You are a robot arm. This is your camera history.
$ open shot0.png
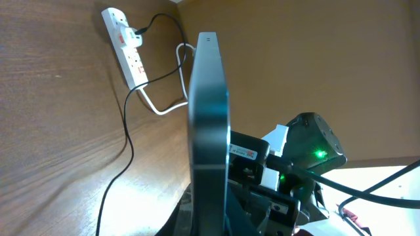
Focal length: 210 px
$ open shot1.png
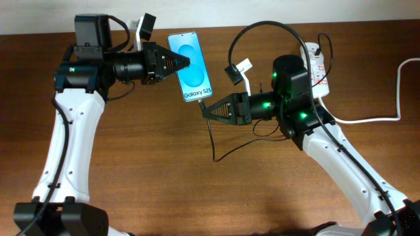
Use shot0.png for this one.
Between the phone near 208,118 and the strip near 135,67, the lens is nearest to the phone.
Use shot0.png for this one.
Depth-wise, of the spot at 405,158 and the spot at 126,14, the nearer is the spot at 126,14.
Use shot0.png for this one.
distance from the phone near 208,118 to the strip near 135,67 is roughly 22.1 inches
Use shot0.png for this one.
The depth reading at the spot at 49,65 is 15.2 inches.
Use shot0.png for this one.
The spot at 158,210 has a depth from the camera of 22.3 inches.
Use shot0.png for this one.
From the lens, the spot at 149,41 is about 27.2 inches away.
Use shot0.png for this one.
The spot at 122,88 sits 21.1 inches from the camera.
